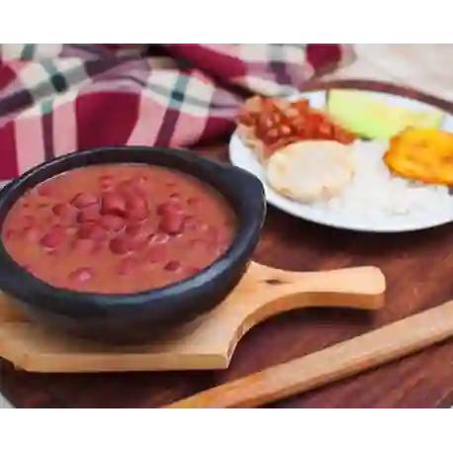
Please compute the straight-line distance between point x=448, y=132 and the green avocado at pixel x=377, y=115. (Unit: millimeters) The distance is about 66 millimeters.
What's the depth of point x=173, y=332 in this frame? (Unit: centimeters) Its depth is about 100.3 centimeters.
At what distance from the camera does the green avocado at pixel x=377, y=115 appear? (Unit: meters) Its depth is about 1.256 meters.
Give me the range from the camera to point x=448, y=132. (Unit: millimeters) Around 1229 millimeters.
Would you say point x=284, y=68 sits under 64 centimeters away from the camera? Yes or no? No
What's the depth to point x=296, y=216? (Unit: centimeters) The camera is 112.1 centimeters from point x=296, y=216.
